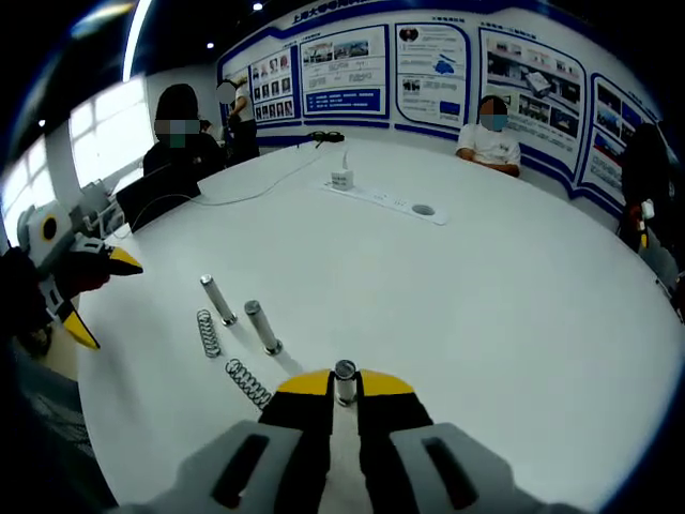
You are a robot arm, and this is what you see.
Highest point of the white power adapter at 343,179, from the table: 4.2 centimetres
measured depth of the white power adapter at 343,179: 41.1 centimetres
